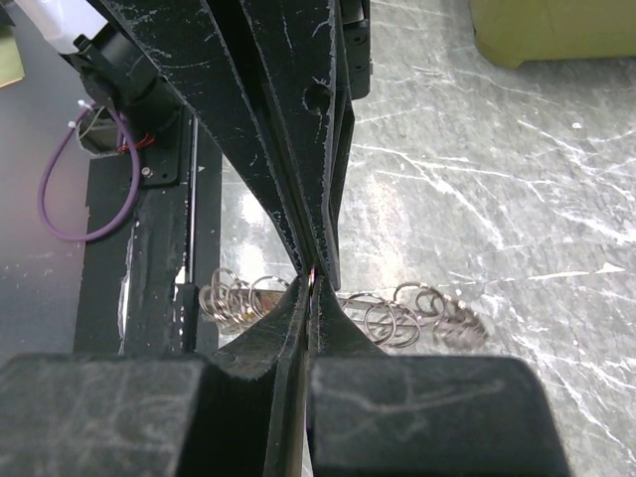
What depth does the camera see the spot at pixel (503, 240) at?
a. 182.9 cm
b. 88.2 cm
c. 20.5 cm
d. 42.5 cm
d
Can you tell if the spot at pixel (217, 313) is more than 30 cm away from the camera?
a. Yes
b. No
a
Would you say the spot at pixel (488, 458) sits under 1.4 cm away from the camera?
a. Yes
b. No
b
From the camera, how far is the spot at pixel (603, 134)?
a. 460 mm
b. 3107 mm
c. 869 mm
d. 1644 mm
a
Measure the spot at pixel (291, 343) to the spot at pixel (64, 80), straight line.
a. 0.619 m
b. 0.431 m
a
